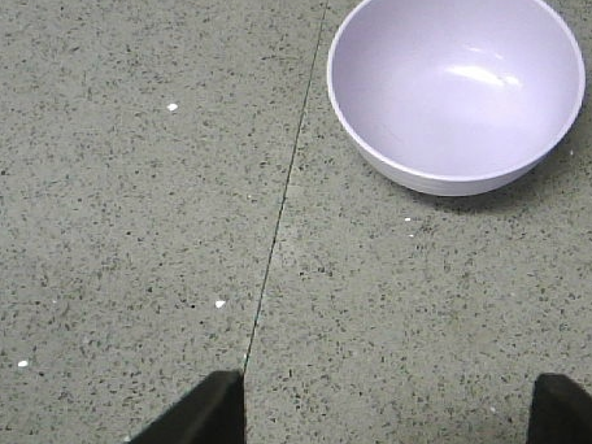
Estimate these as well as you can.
* **sideways alignment to the bowl:** 4.2 cm right
* **TCP vertical move in camera frame for the bowl:** Up
* **TCP to the bowl along tool axis:** 29.5 cm
